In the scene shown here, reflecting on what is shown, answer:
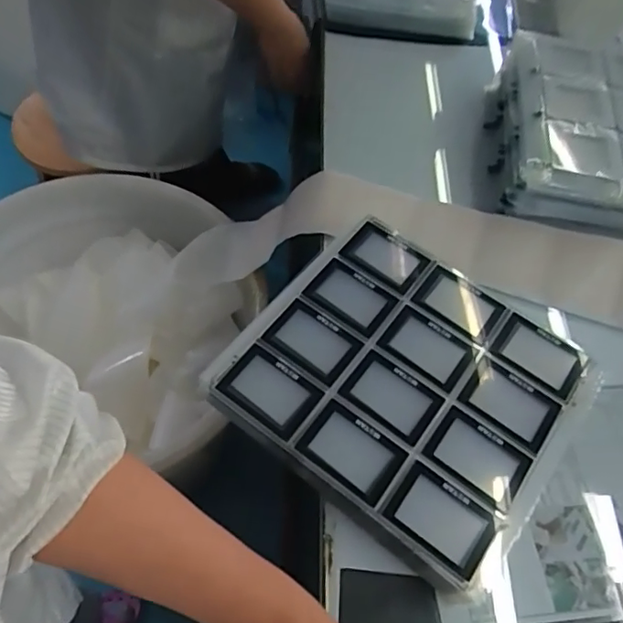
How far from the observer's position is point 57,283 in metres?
1.028

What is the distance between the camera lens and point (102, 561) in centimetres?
34.9

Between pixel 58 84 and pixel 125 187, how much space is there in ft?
0.680

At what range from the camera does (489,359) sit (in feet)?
1.856

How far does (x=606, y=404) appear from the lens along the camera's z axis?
0.608 m

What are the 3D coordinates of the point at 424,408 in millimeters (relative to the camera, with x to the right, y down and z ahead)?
(105, 91, 530)

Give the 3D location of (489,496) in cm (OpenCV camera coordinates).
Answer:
(15.3, 16.0, 49.0)

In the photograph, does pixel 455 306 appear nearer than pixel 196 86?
Yes

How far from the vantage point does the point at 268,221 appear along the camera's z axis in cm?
85.2

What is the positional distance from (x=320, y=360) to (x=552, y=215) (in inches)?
13.21

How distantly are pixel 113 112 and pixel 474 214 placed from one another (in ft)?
2.237

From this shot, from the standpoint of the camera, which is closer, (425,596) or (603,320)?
(425,596)

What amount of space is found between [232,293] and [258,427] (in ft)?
1.587

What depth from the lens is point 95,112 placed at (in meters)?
0.987

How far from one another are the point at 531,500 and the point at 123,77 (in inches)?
34.78

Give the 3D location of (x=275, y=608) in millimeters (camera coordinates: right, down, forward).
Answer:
(-23, 191, 356)

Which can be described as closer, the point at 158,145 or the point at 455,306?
the point at 455,306

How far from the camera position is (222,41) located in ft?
2.922

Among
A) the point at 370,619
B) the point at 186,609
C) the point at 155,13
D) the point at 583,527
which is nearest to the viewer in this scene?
the point at 186,609

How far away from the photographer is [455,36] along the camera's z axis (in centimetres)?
87.8

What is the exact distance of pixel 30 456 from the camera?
27.8cm

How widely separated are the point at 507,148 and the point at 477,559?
19.48 inches

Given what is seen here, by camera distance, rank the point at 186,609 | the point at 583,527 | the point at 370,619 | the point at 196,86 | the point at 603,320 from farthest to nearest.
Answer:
1. the point at 196,86
2. the point at 603,320
3. the point at 583,527
4. the point at 370,619
5. the point at 186,609
